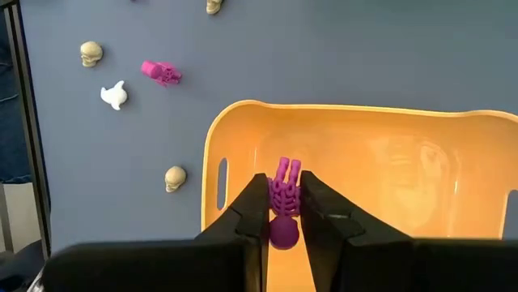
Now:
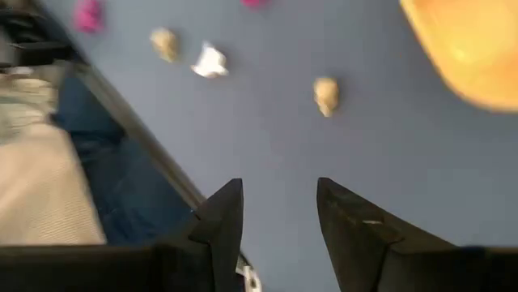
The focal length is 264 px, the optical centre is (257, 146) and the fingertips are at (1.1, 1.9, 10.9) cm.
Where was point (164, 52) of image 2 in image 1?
[84, 58]
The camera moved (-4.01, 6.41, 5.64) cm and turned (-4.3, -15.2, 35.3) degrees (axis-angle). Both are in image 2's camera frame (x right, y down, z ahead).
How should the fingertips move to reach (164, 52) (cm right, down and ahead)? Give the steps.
Same point in image 1: (84, 58)
Lens distortion: small
Corrected for the turn = (84, 58) rotated by (4.3, 15.2, -35.3) degrees = (145, 134)
Disparity in y = 134 - 52 = 82 px
Pixels from centre = 134 - 146 = -12 px
Depth = (focal length * move down - pixels from centre * move ahead) / disparity = (264 * 6.41 - (-12) * 5.64) / 82 = (1692.24 - (-67.68)) / 82 = 1759.92 / 82 = 21.5 cm
Right of the camera = (x - centre x) * depth / focal length = (164 - 257) * 21.5 / 264 = -7.6 cm
Down from the camera = (y - centre y) * depth / focal length = (52 - 146) * 21.5 / 264 = -7.7 cm
From the fingertips = (right, down, depth) - fingertips = (-7.6, -7.7, 21.5) - (1.1, 1.9, 10.9) = (-8.7, -9.6, 10.6) cm
Would closing now pinch that exact spot? no
